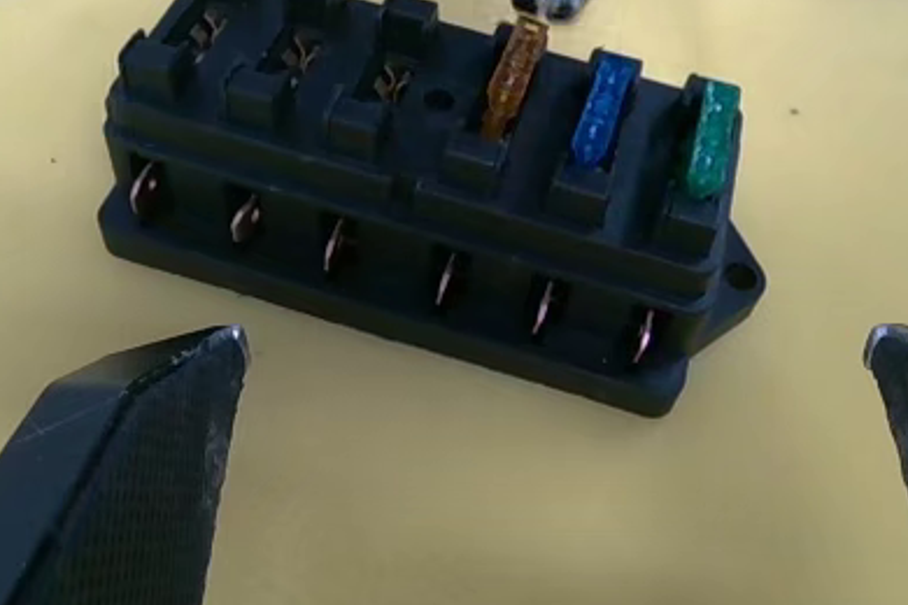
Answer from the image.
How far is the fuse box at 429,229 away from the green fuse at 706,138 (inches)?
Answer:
1.6 inches
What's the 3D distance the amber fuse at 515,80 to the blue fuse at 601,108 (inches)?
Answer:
0.5 inches
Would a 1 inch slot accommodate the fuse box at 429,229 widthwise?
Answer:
no
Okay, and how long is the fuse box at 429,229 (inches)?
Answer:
4.1 inches
